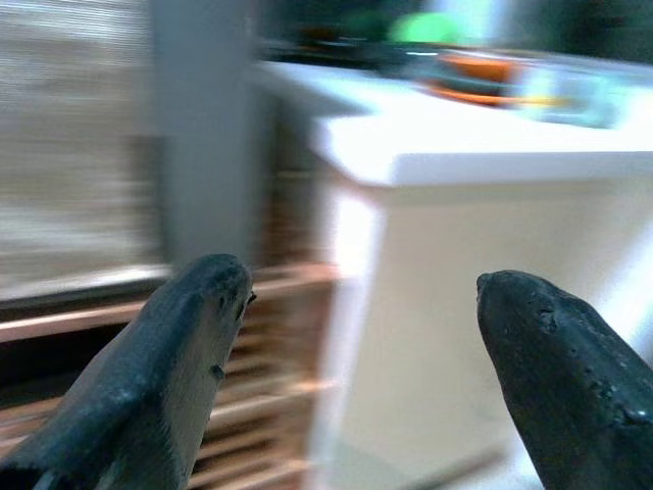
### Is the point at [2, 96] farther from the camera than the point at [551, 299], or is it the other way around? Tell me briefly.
The point at [2, 96], it's more distant.

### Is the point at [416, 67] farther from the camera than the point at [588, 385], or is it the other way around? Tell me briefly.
The point at [416, 67], it's more distant.

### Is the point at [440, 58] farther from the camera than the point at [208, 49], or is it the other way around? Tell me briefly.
The point at [440, 58], it's more distant.

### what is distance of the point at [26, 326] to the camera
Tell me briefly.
The depth is 304 mm.

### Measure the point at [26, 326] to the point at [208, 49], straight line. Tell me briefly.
I'd say 243 mm.

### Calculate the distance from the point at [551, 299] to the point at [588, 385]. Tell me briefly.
Roughly 18 mm in a straight line.

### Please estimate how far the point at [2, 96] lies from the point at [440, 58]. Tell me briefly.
Around 804 mm, point to point.

